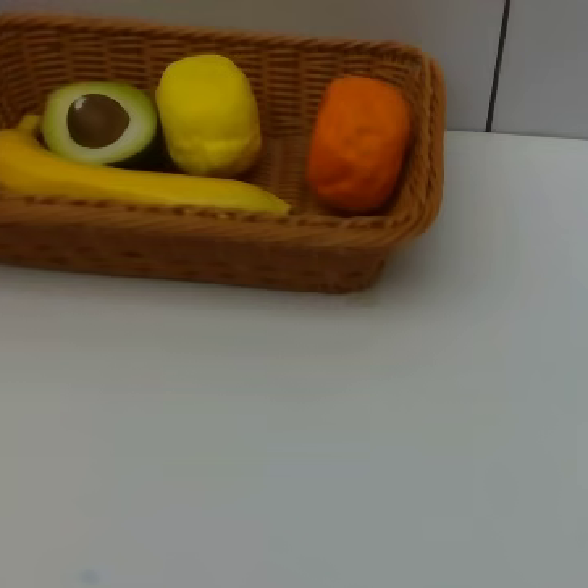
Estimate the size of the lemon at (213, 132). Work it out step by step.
Real span: about 7.2 cm
Edge pixels: (195, 57), (224, 177)
Span in pixels = sqrt((224 - 195)^2 + (177 - 57)^2) = 123 px
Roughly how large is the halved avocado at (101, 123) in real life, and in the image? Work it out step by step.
Real span: about 6.8 cm
Edge pixels: (42, 123), (157, 123)
Span in pixels = 157 - 42 = 115 px
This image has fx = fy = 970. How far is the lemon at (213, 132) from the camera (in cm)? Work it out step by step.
Depth = focal length * real span / span in pixels = 970 * 7.2 / 123 = 56.8 cm
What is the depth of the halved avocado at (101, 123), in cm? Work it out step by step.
Depth = focal length * real span / span in pixels = 970 * 6.8 / 115 = 57.4 cm
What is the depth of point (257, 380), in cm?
51.2
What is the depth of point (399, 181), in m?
0.564
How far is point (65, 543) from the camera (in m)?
0.437
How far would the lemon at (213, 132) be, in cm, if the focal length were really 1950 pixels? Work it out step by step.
Depth = focal length * real span / span in pixels = 1950 * 7.2 / 123 = 114.1 cm
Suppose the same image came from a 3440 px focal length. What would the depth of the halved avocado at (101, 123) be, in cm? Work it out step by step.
Depth = focal length * real span / span in pixels = 3440 * 6.8 / 115 = 203.4 cm
